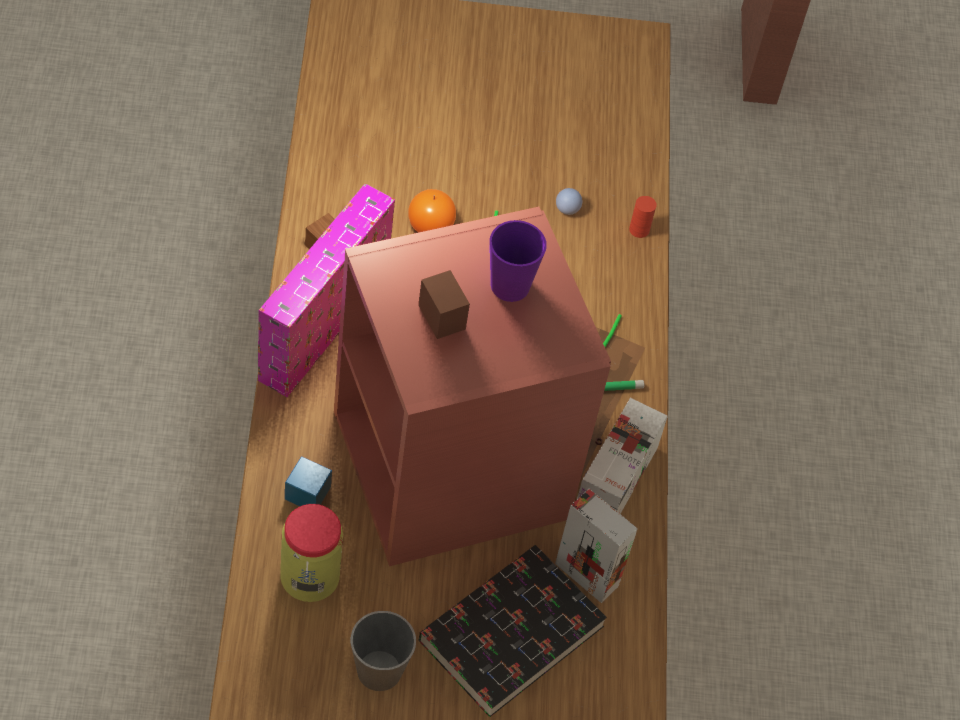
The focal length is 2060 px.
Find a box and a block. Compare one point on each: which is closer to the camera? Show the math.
Box: at (625, 454), depth ~ 297.4 cm
Block: at (443, 304), depth ~ 263.7 cm
Depths: 263.7 < 297.4
Answer: block
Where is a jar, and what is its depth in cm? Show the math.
Pixel: (311, 553)
Opposite edges: (281, 551), (341, 554)
Size in pixels = sqrt((341 - 281)**2 + (554 - 551)**2) = 60 px
Real size ~ 8.2 cm
Distance from the camera = focal length * real size / size in pixels = 2060 * 8.2 / 60 = 281.5 cm
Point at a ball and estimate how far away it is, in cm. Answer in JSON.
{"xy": [569, 201], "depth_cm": 329.7}
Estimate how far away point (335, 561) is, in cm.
282.7
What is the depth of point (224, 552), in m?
3.69
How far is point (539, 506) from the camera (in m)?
2.94
